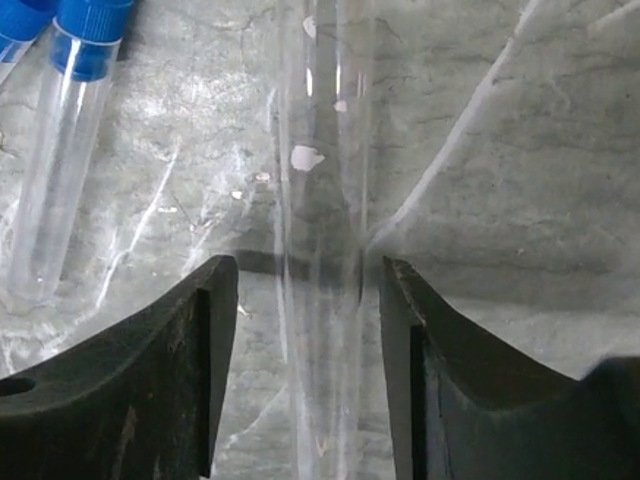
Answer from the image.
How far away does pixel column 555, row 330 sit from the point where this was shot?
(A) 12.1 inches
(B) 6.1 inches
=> B
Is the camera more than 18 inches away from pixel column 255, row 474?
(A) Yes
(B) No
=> B
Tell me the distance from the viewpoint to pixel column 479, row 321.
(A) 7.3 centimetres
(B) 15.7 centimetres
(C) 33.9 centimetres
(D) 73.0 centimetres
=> B
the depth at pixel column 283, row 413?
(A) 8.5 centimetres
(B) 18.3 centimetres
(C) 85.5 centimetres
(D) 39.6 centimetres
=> B
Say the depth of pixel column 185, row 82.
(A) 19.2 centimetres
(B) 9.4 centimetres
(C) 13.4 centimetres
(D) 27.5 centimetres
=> C
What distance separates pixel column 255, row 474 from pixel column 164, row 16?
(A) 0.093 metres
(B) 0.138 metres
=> B
